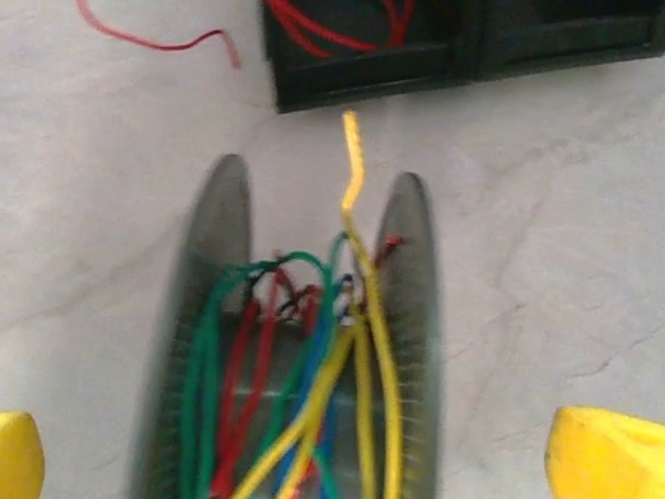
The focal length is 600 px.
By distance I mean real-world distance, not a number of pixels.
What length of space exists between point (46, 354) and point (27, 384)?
0.060 feet

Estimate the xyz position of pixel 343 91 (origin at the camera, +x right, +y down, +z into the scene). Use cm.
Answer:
(0.6, -9.3, 34.6)

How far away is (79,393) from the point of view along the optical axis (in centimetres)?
31.9

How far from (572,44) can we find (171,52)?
24.9 centimetres

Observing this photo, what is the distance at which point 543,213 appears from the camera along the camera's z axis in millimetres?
364

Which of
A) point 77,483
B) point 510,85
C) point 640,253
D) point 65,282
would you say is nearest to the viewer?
point 77,483

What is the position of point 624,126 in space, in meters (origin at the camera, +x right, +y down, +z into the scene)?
(0.184, -0.078, 0.383)

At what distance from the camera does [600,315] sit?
34.9cm

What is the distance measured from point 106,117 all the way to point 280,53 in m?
0.13

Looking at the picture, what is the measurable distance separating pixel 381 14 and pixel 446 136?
0.10 metres

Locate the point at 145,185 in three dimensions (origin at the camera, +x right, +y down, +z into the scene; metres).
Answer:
(-0.114, -0.039, 0.354)

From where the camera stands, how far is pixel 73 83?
36.9 cm

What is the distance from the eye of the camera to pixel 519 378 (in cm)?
33.7

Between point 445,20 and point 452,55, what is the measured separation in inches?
1.26

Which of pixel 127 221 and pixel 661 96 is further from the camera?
pixel 661 96

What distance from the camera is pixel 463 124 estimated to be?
377 mm

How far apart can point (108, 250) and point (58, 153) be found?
73 mm

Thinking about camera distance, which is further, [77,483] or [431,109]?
[431,109]

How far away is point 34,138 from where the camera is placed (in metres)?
0.36

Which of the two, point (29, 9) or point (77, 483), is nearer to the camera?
point (77, 483)

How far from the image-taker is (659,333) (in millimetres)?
348

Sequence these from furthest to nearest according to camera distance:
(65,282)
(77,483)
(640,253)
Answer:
(640,253)
(65,282)
(77,483)

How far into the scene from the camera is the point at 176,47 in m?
0.38
